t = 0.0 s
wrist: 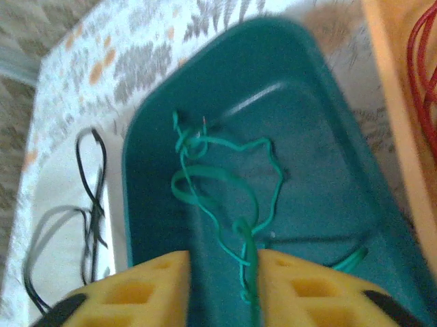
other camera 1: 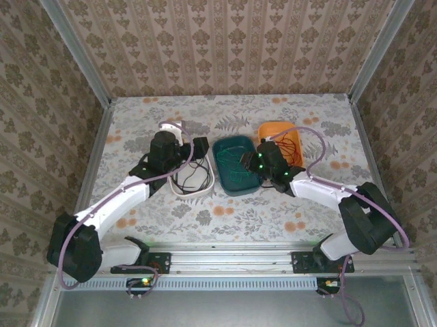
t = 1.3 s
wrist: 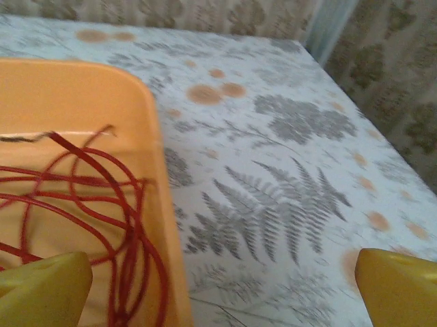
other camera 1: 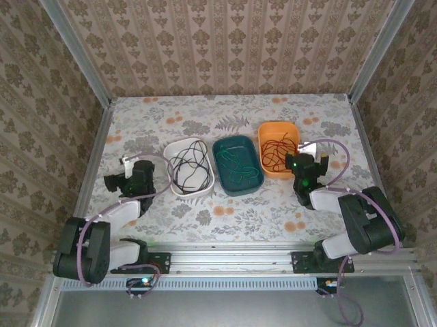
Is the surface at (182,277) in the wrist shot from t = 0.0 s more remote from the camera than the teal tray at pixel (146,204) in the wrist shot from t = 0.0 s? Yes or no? No.
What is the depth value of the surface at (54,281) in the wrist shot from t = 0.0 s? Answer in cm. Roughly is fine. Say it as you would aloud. Thirty centimetres.
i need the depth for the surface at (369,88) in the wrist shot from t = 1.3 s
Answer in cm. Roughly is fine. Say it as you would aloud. Forty-one centimetres.
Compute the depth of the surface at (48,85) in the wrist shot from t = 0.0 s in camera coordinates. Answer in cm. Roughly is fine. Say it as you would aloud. Fifty-seven centimetres.
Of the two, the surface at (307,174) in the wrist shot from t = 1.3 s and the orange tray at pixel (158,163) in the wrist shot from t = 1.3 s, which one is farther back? The surface at (307,174) in the wrist shot from t = 1.3 s.
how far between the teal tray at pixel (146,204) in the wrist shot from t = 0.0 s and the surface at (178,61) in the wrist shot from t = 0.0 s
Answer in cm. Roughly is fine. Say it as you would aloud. Eighteen centimetres.
